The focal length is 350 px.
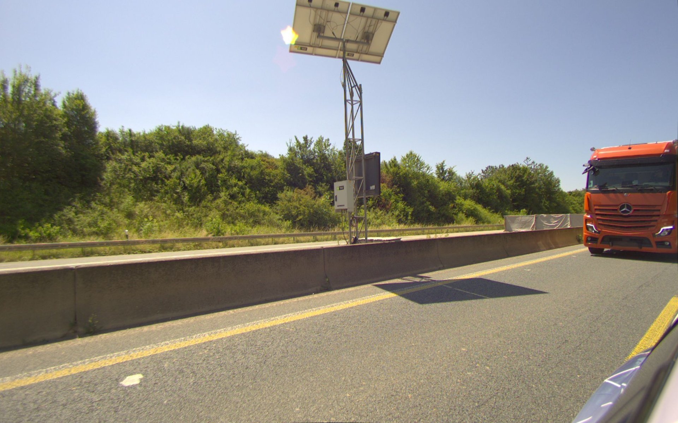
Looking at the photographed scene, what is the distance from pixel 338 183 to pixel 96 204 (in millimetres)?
23709

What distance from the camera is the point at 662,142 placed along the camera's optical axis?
11090 millimetres

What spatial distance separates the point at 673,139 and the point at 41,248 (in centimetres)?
2746

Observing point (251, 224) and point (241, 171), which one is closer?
point (251, 224)

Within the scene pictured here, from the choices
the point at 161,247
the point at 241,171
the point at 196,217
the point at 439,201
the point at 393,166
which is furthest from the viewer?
the point at 439,201

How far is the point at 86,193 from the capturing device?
25.9 metres

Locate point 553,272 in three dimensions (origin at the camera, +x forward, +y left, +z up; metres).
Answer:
(8.52, -5.32, -1.52)

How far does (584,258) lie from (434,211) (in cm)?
3792

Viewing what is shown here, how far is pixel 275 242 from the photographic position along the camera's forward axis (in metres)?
26.5

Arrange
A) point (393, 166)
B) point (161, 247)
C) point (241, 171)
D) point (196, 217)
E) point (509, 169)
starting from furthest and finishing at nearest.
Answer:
1. point (509, 169)
2. point (393, 166)
3. point (241, 171)
4. point (196, 217)
5. point (161, 247)

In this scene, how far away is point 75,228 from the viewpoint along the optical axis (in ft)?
74.6

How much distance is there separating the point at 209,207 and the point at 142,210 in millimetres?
5955

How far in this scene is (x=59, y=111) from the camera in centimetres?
2708

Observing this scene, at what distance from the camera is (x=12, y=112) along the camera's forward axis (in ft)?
76.1

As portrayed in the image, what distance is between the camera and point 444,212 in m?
51.1

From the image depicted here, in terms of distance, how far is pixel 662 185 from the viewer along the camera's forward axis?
1083cm

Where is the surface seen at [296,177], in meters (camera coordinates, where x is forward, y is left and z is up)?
(37.54, 4.05, 3.08)

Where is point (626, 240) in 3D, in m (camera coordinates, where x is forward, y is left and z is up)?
(11.40, -9.49, -1.05)

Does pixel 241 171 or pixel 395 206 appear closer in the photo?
pixel 241 171

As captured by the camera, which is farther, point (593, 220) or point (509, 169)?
point (509, 169)

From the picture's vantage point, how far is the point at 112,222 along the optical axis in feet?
81.1

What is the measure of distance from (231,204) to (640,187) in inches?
1080

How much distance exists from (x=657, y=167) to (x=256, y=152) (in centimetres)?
3511
